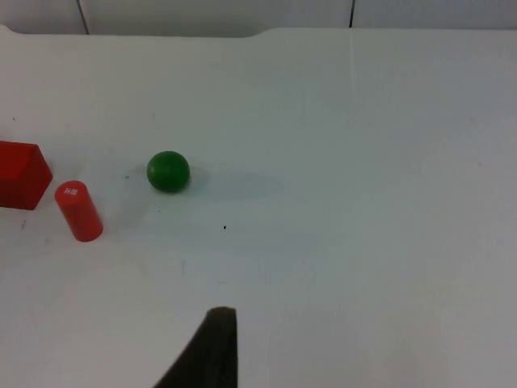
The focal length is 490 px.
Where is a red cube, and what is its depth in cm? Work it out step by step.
Position in the image: (26, 175)
Endpoints: (26, 144), (26, 208)
Apparent size = 208 - 144 = 64 px
Actual size: about 6.6 cm
Distance = focal length * actual size / apparent size = 490 * 6.6 / 64 = 50.5 cm
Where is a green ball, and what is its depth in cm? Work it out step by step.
Position in the image: (167, 167)
Endpoints: (146, 171), (189, 171)
Apparent size = 189 - 146 = 43 px
Actual size: about 4.3 cm
Distance = focal length * actual size / apparent size = 490 * 4.3 / 43 = 49.0 cm
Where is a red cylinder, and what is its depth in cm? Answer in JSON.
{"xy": [73, 197], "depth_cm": 44.4}
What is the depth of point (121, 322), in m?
0.43
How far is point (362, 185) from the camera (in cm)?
52.5
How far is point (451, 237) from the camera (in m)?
0.48
